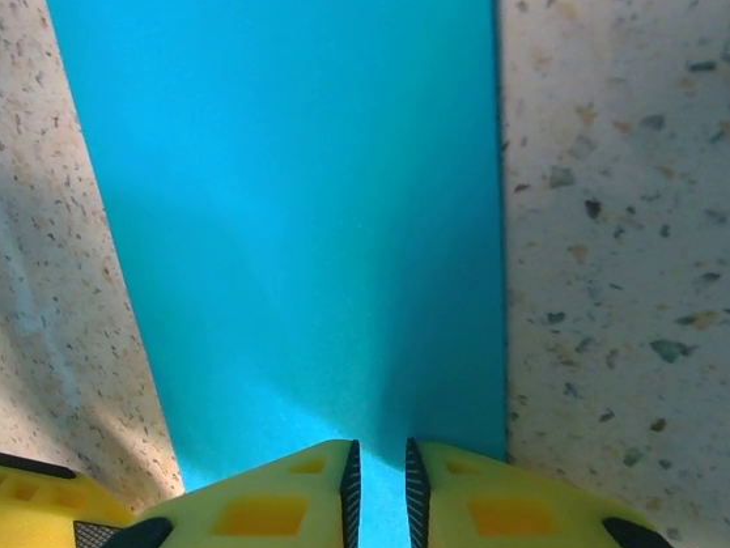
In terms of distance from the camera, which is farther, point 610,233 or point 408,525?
point 408,525

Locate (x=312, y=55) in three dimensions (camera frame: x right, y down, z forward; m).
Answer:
(-0.008, -0.033, 0.078)

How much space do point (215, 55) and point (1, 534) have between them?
14.2 cm

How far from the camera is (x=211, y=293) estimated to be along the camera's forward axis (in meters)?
0.111

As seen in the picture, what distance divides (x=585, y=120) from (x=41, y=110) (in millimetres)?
121

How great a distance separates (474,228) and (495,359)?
21mm

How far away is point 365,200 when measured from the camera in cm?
8.2

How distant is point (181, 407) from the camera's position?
13.4cm

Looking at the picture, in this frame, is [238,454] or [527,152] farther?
[238,454]

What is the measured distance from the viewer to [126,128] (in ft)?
0.353

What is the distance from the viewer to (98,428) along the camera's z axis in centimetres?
16.5

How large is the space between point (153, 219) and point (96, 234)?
0.025 metres

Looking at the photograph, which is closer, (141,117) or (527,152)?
(527,152)

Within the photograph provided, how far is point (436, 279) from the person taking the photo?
0.262 ft

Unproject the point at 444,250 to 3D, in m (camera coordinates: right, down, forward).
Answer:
(0.012, -0.004, 0.078)

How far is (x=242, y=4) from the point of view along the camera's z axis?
82mm

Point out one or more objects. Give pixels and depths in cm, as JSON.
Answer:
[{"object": "speckled table", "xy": [650, 191], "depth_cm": 6.0}]

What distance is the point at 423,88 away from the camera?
7.1 centimetres
